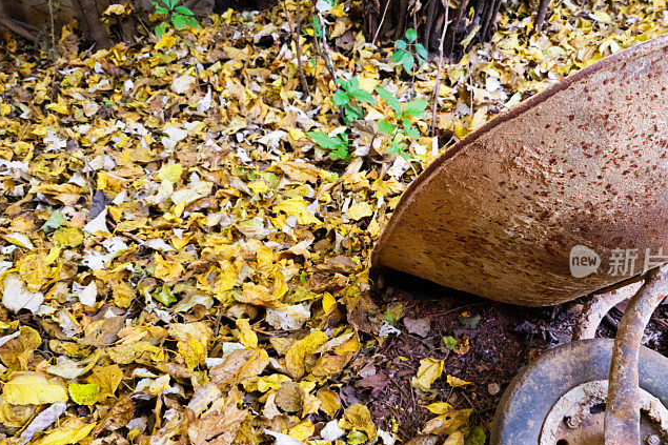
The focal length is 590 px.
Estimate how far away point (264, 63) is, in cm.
175.9
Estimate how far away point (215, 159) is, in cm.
141.7
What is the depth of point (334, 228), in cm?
125.9
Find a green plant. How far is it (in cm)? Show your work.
Pixel: (401, 123)
Edge pixels: (396, 96), (400, 156)
Size in the image = sqrt((400 - 396)^2 + (156 - 96)^2) = 60 px
True size ≈ 14.0 cm
Distance = focal length * true size / size in the image = 590 * 14.0 / 60 = 137.7 cm
